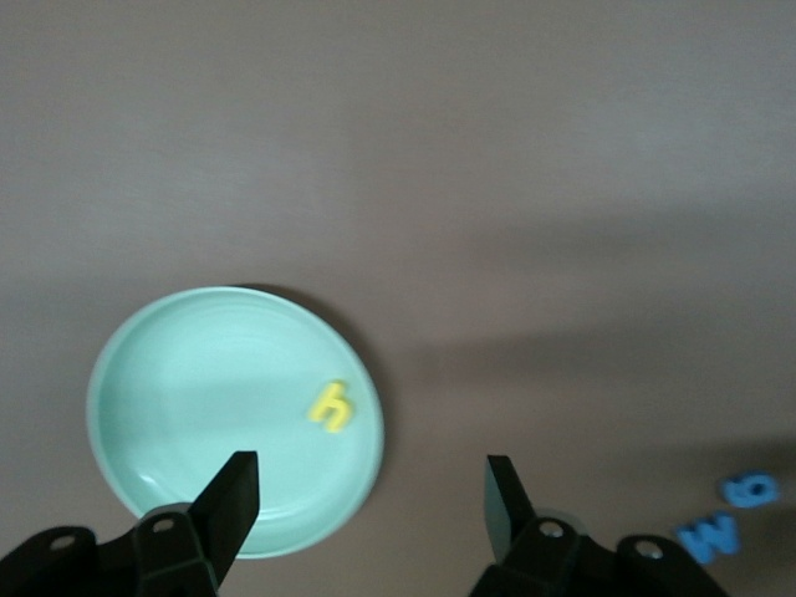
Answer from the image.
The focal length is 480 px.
- Can you tell how far the pale mint-green round plate near 217,372 is from the camera? Use millimeters.
- 343 mm
- Sideways distance, fingertips to the pale mint-green round plate near 217,372? Use millimeters.
- Left 122 mm
- I want to touch the blue letter near 753,490. How should I move, in my own frame? Use millimeters.
- Right 271 mm, down 93 mm and forward 184 mm
